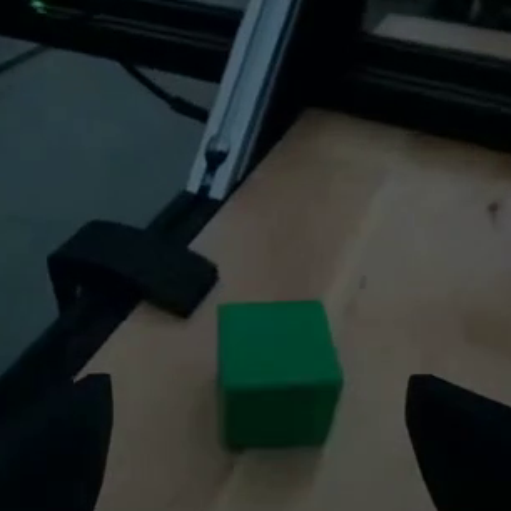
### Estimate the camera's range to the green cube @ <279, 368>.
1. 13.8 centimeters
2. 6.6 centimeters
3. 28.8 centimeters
1

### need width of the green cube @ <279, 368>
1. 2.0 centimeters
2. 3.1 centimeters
2

